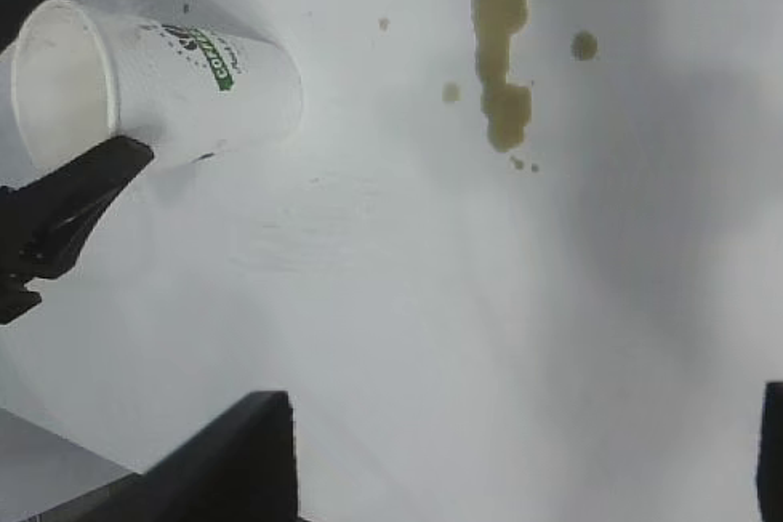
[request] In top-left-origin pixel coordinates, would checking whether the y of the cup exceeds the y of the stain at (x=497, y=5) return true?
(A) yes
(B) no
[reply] (A) yes
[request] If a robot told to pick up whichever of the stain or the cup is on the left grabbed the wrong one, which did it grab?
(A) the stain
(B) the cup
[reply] (A) the stain
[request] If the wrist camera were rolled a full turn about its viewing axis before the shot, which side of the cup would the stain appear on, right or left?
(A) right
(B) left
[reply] (A) right
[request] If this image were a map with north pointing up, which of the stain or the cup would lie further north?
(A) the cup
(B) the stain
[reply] (B) the stain
